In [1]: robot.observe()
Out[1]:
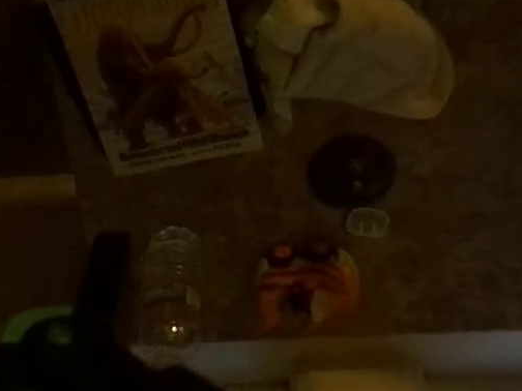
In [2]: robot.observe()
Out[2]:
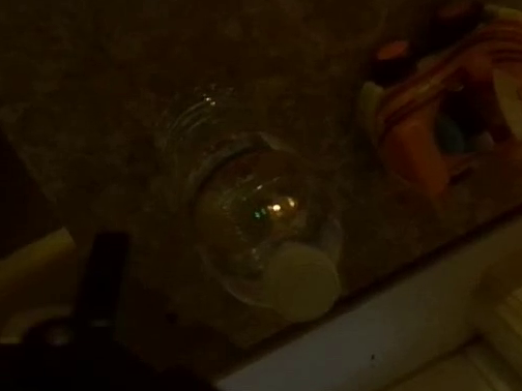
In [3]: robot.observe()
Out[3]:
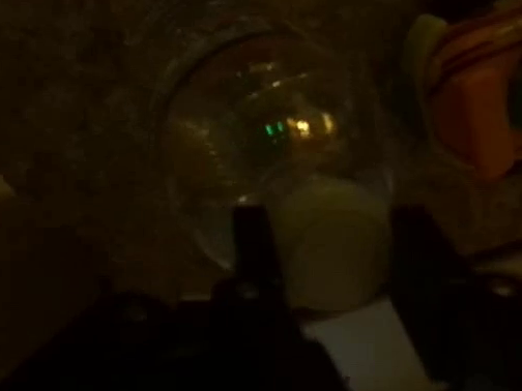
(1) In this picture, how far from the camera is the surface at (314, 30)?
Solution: 0.340 m
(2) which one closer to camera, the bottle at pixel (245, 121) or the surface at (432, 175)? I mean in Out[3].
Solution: the bottle at pixel (245, 121)
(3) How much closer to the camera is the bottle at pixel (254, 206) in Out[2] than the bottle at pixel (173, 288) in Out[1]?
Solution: 0.446 m
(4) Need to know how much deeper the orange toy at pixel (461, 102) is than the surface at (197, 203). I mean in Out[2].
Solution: 0.098 m
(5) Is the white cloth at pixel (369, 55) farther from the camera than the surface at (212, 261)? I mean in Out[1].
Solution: no
